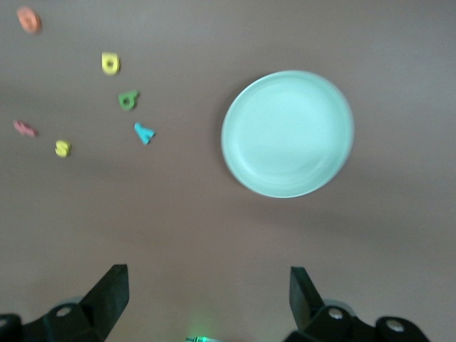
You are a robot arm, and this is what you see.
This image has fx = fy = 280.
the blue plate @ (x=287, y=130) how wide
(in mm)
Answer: 200 mm
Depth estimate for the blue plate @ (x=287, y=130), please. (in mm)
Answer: 439 mm
